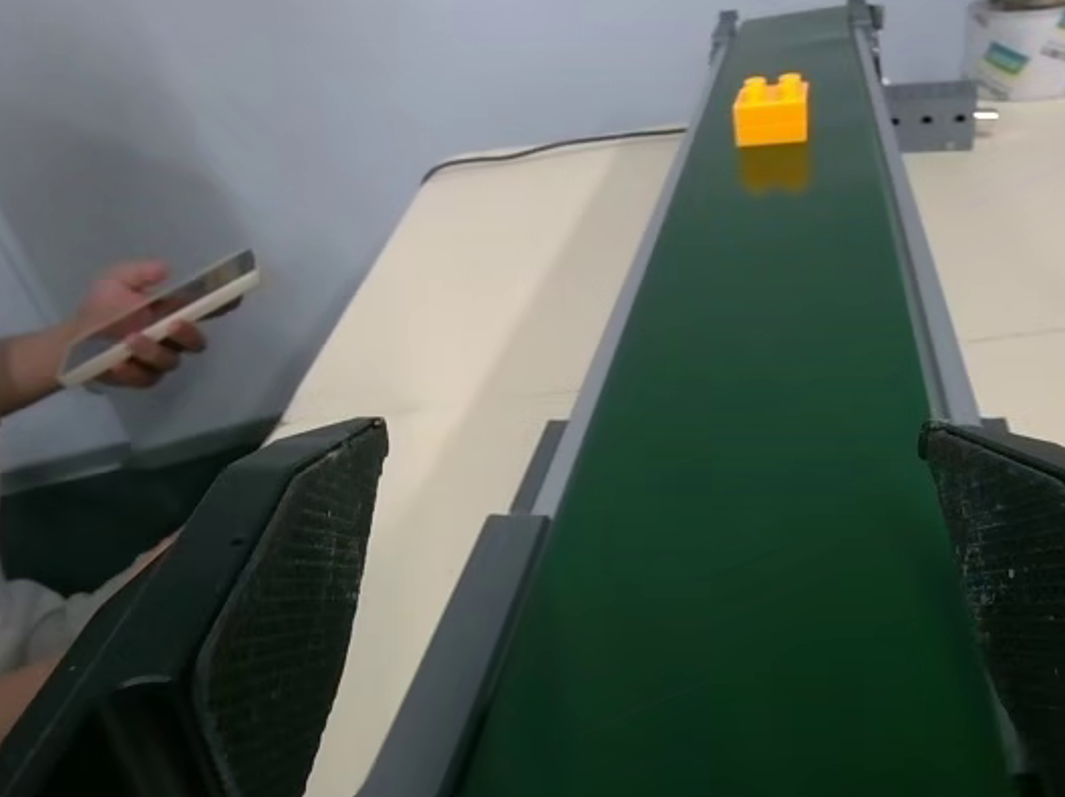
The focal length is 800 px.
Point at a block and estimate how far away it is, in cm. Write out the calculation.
Position in the image: (772, 113)
Edges: (733, 112), (805, 107)
Apparent span = sqrt((805 - 733)^2 + (112 - 107)^2) = 72 px
Actual span ≈ 2.9 cm
Depth = focal length * actual span / apparent span = 800 * 2.9 / 72 = 32.2 cm
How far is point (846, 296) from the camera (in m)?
0.21
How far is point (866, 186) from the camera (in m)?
0.28
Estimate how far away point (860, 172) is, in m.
0.29
